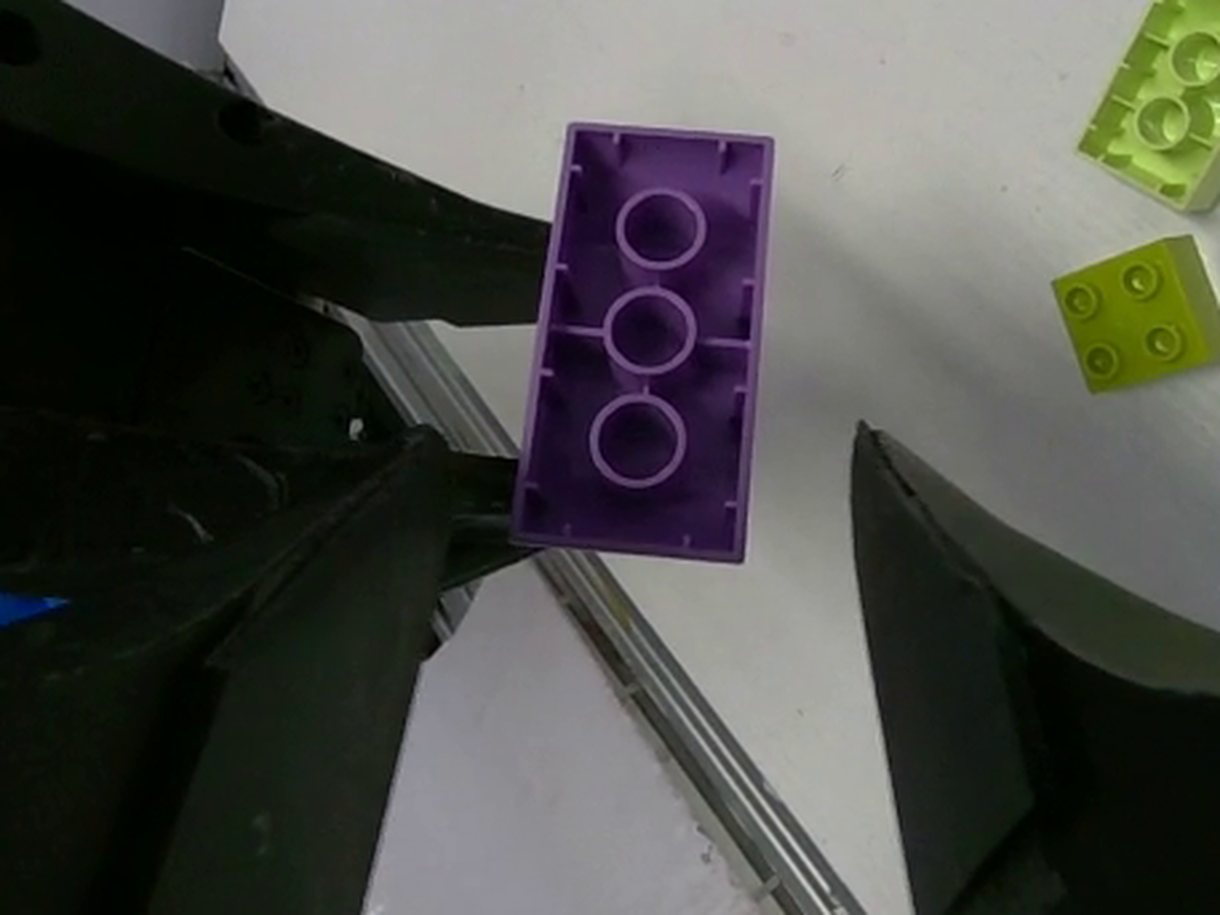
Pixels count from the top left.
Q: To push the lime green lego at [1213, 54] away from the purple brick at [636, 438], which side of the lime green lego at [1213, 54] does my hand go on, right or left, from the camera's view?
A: left
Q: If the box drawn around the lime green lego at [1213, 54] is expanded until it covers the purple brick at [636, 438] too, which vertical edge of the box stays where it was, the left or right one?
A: right
